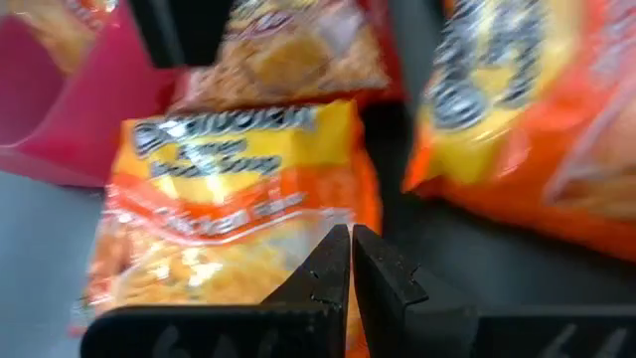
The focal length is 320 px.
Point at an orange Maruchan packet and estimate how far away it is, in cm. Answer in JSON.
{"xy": [237, 183], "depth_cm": 14.2}
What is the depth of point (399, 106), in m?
0.17
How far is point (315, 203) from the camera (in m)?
0.14
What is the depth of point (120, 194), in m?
0.16
